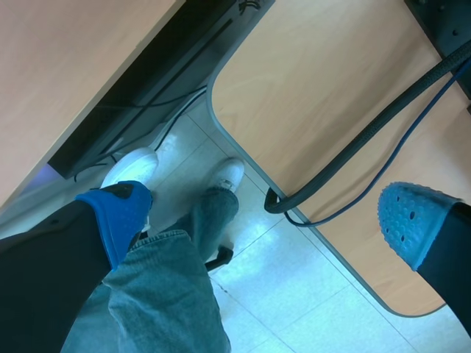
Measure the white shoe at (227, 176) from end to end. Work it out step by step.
Physical size ≈ 12.0 cm
Endpoints: (222, 187), (236, 158)
Size in the image = √((236 - 222)² + (187 - 158)²) = 32 px
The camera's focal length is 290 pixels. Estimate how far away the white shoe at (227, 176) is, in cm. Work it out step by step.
Distance from the camera = focal length · physical size / size in the image = 290 · 12.0 / 32 = 108.8 cm
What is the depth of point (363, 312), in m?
1.263
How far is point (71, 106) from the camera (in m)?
0.369
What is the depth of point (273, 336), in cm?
133.4
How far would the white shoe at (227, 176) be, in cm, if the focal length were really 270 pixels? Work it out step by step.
Distance from the camera = focal length · physical size / size in the image = 270 · 12.0 / 32 = 101.2 cm
